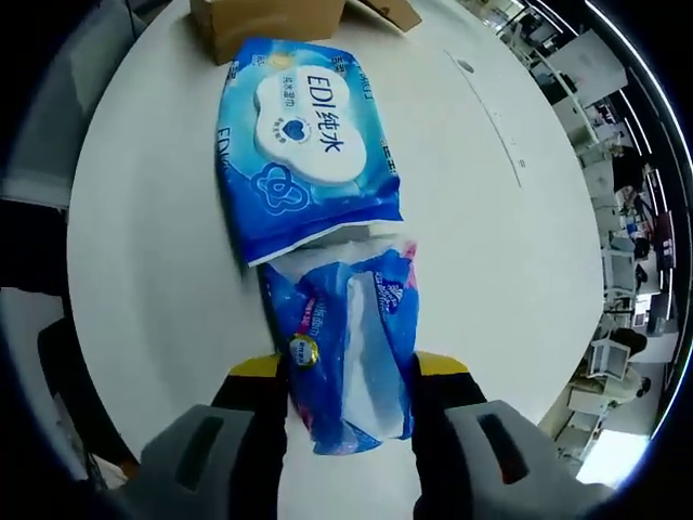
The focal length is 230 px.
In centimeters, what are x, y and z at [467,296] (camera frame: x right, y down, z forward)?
(11.5, 3.8, 19.5)

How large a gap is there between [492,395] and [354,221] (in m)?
0.266

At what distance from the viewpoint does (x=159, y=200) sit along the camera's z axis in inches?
5.23

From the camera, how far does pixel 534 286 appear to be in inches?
9.10

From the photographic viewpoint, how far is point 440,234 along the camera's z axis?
193 mm

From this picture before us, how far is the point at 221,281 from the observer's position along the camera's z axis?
14.3cm

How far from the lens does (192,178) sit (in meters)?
0.142

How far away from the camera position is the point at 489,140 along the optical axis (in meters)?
0.238

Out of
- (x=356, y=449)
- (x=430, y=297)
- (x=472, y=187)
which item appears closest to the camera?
(x=356, y=449)

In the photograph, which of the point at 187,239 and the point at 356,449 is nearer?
the point at 356,449

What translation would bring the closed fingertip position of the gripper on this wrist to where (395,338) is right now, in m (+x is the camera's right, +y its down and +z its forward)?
(0.013, -0.015, -0.021)

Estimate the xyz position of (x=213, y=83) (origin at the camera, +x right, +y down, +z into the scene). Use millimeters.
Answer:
(-135, -175, 151)

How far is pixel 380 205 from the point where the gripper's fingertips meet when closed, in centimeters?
8.7

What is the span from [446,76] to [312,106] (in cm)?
26.4

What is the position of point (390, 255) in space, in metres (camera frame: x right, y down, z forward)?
(0.023, -0.001, 0.124)

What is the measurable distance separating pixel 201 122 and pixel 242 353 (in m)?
0.196

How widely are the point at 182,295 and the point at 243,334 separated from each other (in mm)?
54

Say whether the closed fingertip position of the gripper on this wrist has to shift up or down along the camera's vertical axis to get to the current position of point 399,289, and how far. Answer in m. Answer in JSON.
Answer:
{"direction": "up", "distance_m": 0.038}

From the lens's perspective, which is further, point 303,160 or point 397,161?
point 397,161

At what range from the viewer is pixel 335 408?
0.310ft

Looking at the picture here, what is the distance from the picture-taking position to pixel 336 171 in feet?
0.428

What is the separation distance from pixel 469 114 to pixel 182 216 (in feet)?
1.138

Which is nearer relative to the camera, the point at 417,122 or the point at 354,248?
the point at 354,248

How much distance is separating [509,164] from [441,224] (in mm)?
182

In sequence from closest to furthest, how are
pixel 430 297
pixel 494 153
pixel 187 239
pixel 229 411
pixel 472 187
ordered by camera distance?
pixel 229 411, pixel 187 239, pixel 430 297, pixel 472 187, pixel 494 153

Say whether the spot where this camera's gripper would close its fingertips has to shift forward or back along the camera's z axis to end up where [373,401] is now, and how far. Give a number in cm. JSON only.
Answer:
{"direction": "back", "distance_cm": 2.9}

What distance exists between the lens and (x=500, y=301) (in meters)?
0.208
